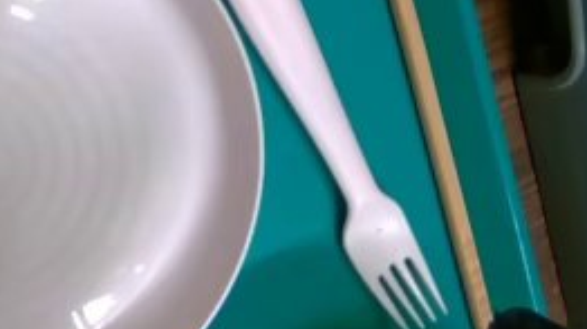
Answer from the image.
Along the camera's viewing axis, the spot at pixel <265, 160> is 25.6 cm out.
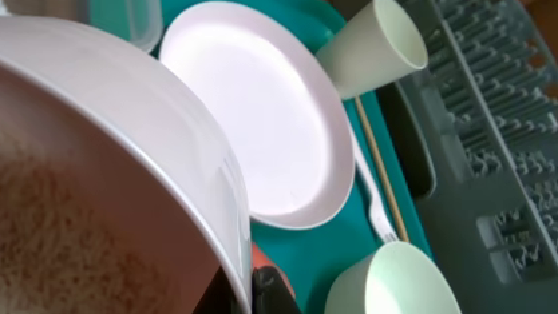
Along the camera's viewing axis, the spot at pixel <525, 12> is 80.5 cm out.
